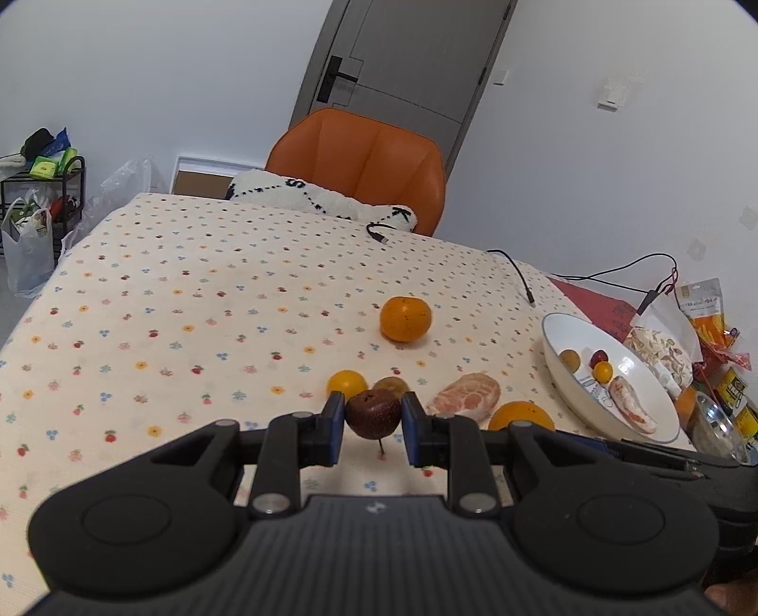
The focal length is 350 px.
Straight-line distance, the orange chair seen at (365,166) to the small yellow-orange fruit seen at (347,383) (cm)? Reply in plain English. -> Roughly 83.4 centimeters in a straight line.
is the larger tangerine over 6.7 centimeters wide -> nope
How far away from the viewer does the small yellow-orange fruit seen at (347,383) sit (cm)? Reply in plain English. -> Estimated at 20.7 centimeters.
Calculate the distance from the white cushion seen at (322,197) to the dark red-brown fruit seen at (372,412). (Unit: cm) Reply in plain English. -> Around 76.7 centimeters, point to point.
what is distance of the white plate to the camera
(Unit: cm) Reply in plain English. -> Somewhere near 28.6 centimeters.
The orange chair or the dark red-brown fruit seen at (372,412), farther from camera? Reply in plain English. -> The orange chair is the more distant one.
